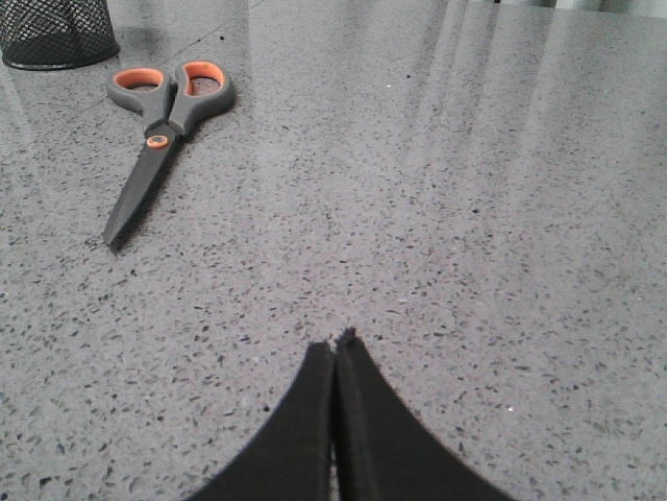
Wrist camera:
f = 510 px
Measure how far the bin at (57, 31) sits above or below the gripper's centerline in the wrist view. 3.2 inches up.
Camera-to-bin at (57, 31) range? 14.2 inches.
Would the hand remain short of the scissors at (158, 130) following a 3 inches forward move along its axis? Yes.
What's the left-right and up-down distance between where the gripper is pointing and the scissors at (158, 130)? 3.8 inches left, 1.1 inches up.
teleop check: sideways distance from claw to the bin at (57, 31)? 7.6 inches left.
